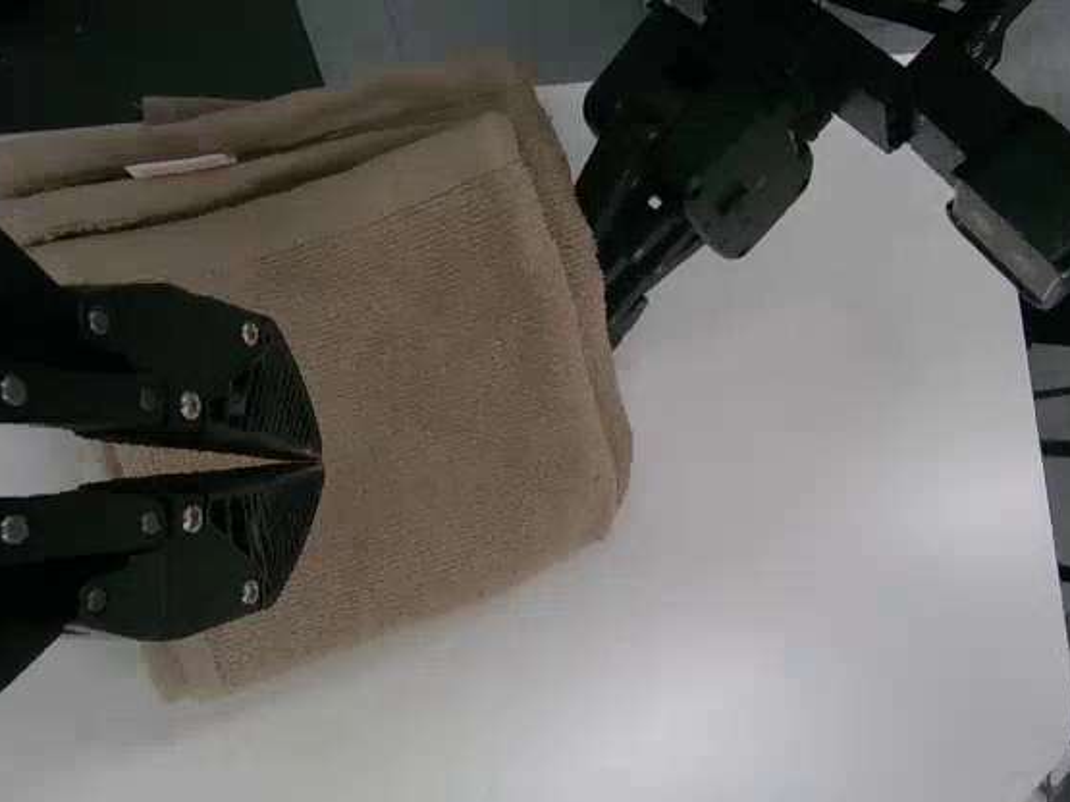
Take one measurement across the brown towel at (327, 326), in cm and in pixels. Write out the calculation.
Physical size ≈ 20.9 cm
Edges: (251, 104), (427, 614)
Size in pixels = √((427 - 251)² + (614 - 104)²) = 540 px
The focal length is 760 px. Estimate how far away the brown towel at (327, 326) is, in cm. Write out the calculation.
Depth = focal length × physical size / size in pixels = 760 × 20.9 / 540 = 29.4 cm
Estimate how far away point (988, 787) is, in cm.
59.9
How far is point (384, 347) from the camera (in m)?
0.295
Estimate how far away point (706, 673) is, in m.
0.435
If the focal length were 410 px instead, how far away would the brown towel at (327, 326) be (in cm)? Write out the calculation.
Depth = focal length × physical size / size in pixels = 410 × 20.9 / 540 = 15.9 cm
